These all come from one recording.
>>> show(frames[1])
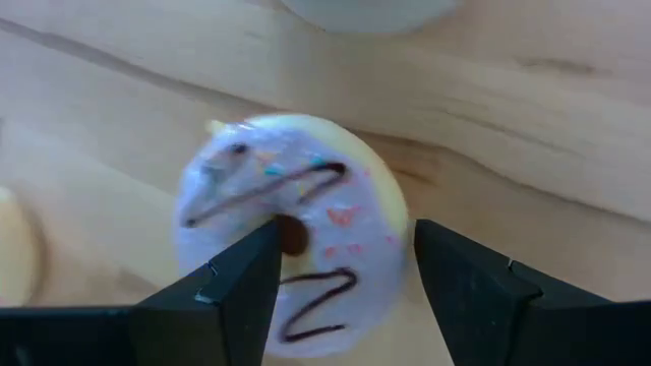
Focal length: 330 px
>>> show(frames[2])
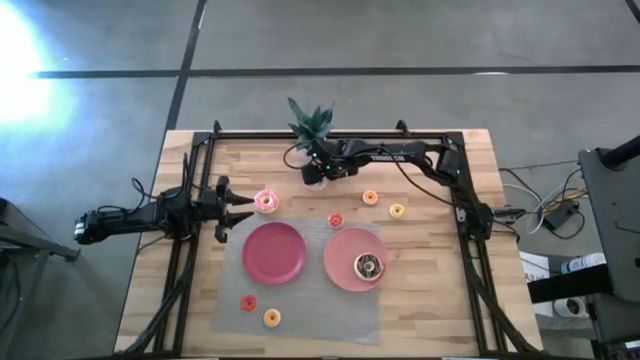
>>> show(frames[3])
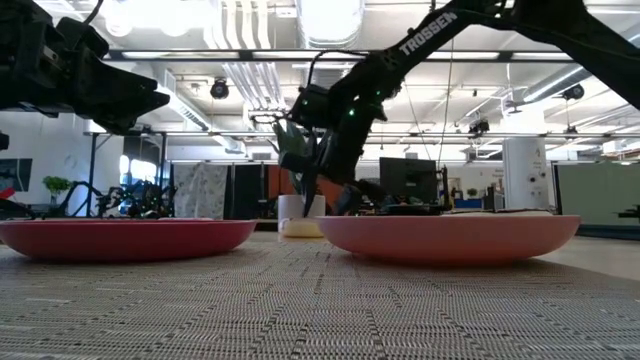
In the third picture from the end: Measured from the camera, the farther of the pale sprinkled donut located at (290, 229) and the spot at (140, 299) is the spot at (140, 299).
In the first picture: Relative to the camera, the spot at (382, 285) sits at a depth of 105 mm.
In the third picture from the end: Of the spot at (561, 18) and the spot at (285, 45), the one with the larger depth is the spot at (285, 45).
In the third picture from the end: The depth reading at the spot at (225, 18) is 140 mm.
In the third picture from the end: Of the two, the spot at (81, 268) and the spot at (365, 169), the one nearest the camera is the spot at (365, 169).
